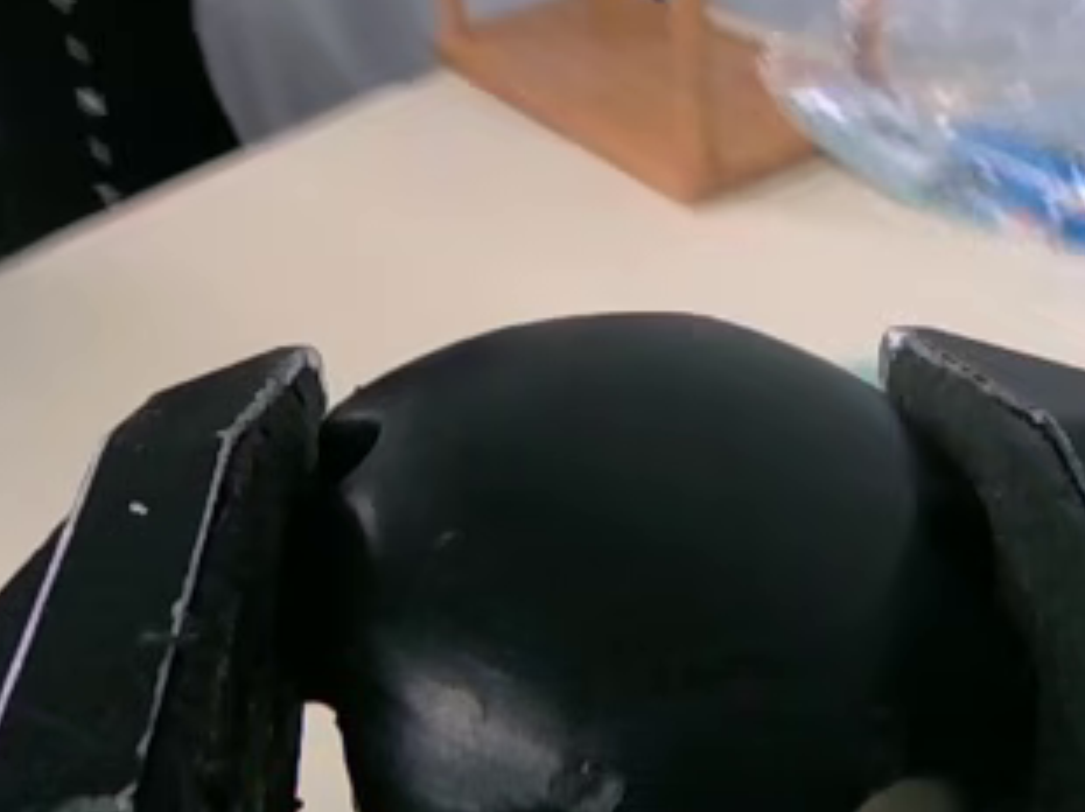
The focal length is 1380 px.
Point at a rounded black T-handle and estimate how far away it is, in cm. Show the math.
Position in the image: (652, 624)
Endpoints: (340, 731), (986, 535)
Size in the image = sqrt((986 - 340)^2 + (731 - 535)^2) = 675 px
Physical size ≈ 3.9 cm
Distance = focal length * physical size / size in the image = 1380 * 3.9 / 675 = 8.0 cm
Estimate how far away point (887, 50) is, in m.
0.746
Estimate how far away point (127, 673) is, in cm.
6.2
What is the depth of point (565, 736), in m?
0.070
